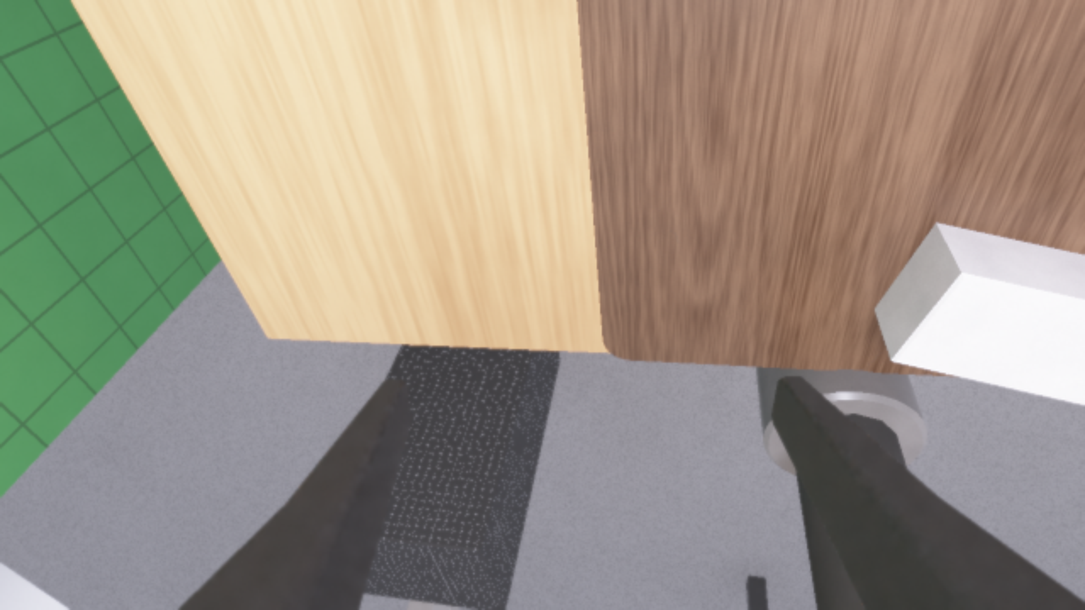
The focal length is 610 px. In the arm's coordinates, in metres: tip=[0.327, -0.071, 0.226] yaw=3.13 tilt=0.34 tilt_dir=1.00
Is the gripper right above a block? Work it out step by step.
Block: pixel (990, 312)
Where the gripper would land: (642, 75)
Gap right in the picture ~ 0.159 m
Gap up in the picture ~ -0.077 m
Picture right, in the arm's axes = (cos(yaw), sin(yaw)) = (cos(3.13), sin(3.13)) = (-1.000, 0.012)
Picture up, in the arm's axes = (-sin(yaw), cos(yaw)) = (-0.012, -1.000)
Move = gap right * picture right + gap up * picture up = 0.159 * (-1.000, 0.012) + (-0.077) * (-0.012, -1.000) = (-0.158, 0.079) m
New position = tip + move = (0.327, -0.071) + (-0.158, 0.079) = (0.169, 0.008) m
Length of the move = sqrt((-0.158)**2 + 0.079**2) = 0.177 m
Lined up (within 0.02 m)? 0.177 >= 0.02, so no
